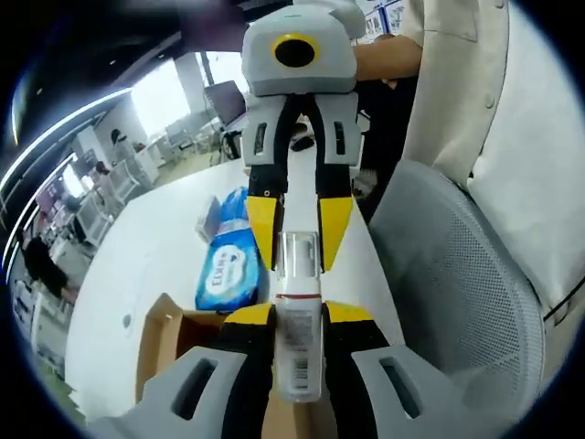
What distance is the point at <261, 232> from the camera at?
12.0cm

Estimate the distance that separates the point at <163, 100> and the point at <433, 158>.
566.4cm

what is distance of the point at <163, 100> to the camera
333.3cm

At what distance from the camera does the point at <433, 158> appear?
23.5cm

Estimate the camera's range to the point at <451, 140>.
19.3cm

